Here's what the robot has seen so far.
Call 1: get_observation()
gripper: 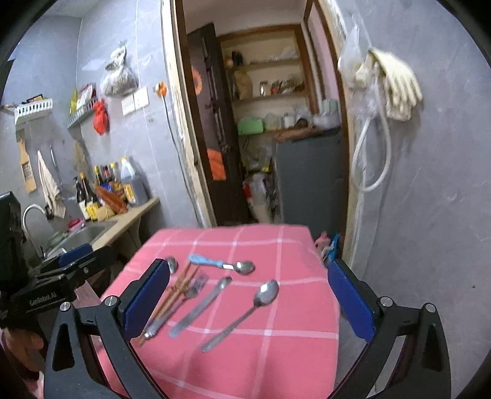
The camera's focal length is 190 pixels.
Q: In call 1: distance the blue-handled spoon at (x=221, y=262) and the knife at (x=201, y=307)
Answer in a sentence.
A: From the blue-handled spoon at (x=221, y=262) to the knife at (x=201, y=307) it is 4.2 inches.
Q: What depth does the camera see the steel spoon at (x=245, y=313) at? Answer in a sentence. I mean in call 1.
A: The camera is separated from the steel spoon at (x=245, y=313) by 10.5 inches.
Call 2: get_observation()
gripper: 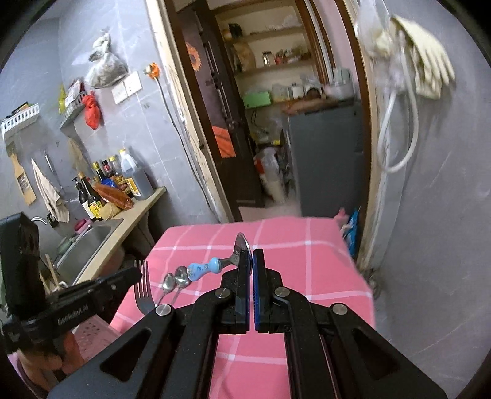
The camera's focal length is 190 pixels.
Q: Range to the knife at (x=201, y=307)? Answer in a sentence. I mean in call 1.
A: The knife at (x=201, y=307) is at a depth of 11.6 inches.
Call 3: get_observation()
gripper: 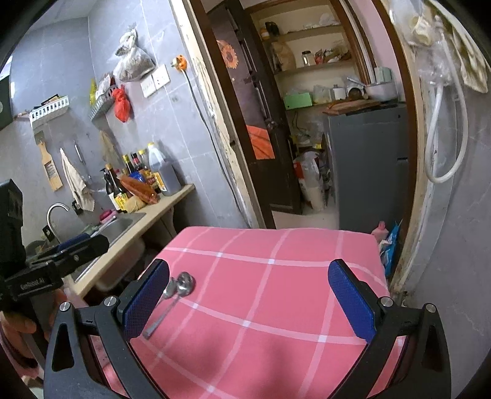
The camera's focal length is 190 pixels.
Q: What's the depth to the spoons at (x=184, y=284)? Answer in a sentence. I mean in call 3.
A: The spoons at (x=184, y=284) appears at a camera distance of 12.0 inches.
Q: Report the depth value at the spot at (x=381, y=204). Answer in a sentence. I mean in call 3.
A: From the lens, the spot at (x=381, y=204) is about 34.3 inches away.
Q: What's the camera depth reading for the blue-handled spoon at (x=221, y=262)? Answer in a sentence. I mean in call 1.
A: The estimated depth of the blue-handled spoon at (x=221, y=262) from the camera is 14.9 inches.
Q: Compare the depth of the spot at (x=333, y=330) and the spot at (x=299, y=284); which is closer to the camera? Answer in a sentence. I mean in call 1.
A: For the spot at (x=333, y=330) versus the spot at (x=299, y=284), closer to the camera is the spot at (x=333, y=330).
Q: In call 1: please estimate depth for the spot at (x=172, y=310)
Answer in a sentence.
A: The camera sees the spot at (x=172, y=310) at a depth of 11.5 inches.
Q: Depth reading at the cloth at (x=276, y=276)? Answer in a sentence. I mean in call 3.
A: The distance from the camera to the cloth at (x=276, y=276) is 10.3 inches.
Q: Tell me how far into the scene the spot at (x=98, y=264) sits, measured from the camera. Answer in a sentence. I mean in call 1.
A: The estimated depth of the spot at (x=98, y=264) from the camera is 4.7 inches.
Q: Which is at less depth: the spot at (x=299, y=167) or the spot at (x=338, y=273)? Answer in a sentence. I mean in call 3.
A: In the comparison between the spot at (x=299, y=167) and the spot at (x=338, y=273), the closer to the camera is the spot at (x=338, y=273).
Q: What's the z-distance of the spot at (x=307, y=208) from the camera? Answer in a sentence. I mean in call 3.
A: The spot at (x=307, y=208) sits 66.3 inches from the camera.
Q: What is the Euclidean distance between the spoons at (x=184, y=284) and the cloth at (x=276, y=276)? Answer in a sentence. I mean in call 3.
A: From the spoons at (x=184, y=284) to the cloth at (x=276, y=276) it is 6.4 inches.
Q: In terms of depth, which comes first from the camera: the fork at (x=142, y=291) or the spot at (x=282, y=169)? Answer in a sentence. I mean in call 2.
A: Of the spot at (x=282, y=169) and the fork at (x=142, y=291), the one nearer the lens is the fork at (x=142, y=291).
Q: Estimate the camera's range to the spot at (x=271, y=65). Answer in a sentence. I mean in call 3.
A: The spot at (x=271, y=65) has a depth from the camera of 54.6 inches.
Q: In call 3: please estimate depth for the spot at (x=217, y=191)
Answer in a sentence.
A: The distance from the camera to the spot at (x=217, y=191) is 31.2 inches.
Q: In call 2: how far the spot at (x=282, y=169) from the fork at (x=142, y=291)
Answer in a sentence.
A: A string stretched from the spot at (x=282, y=169) to the fork at (x=142, y=291) would measure 63.3 inches.
